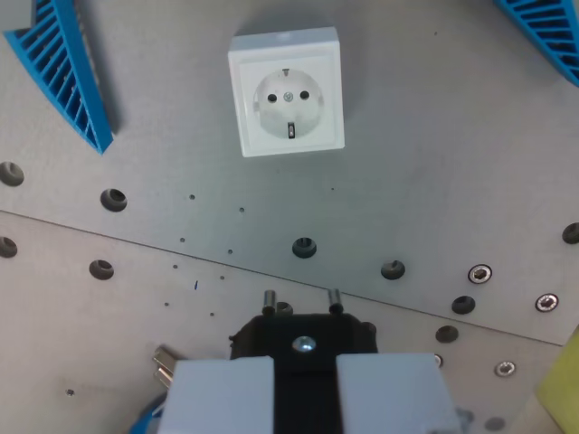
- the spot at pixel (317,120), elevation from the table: 4.7 cm
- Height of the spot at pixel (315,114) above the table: 4.1 cm
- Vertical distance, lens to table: 35.2 cm
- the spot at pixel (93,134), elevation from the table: 3.1 cm
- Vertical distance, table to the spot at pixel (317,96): 4.1 cm
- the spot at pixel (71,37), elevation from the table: 2.3 cm
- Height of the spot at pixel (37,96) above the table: 0.0 cm
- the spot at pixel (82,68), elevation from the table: 2.2 cm
